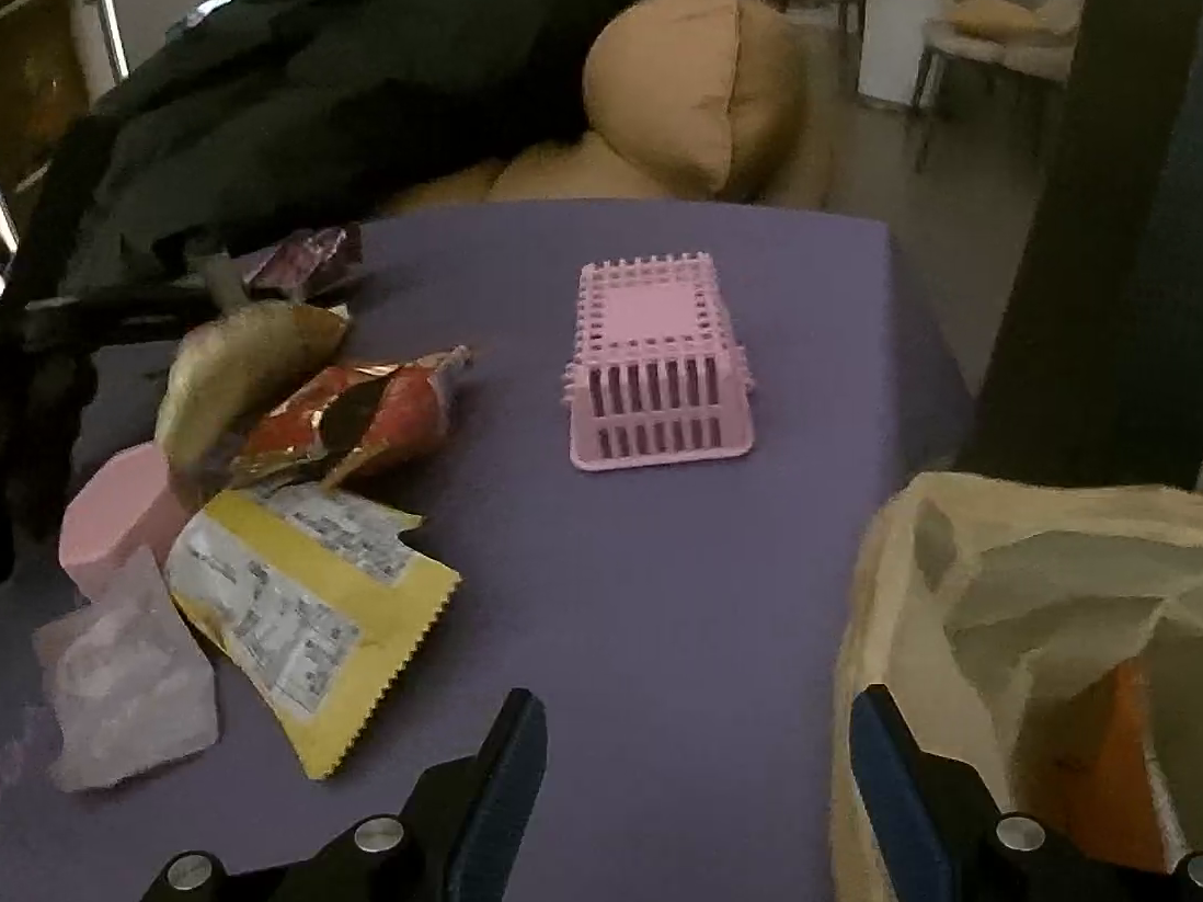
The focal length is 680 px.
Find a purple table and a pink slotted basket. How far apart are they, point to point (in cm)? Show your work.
Purple table: at (696, 587), depth ≈ 18.1 cm
Pink slotted basket: at (656, 368), depth ≈ 19.4 cm
Difference across the image ≈ 6.4 cm
Depth difference = 19.4 - 18.1 = 1.3 cm
Distance = √(difference across the image² + depth difference²) = √(6.4² + 1.3²) = 6.5 cm
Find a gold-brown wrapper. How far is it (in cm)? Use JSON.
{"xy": [248, 356], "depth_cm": 19.6}
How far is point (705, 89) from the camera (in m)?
0.365
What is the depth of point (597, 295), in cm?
21.7
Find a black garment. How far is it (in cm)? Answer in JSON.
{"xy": [345, 59], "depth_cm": 42.0}
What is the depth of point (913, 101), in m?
2.005
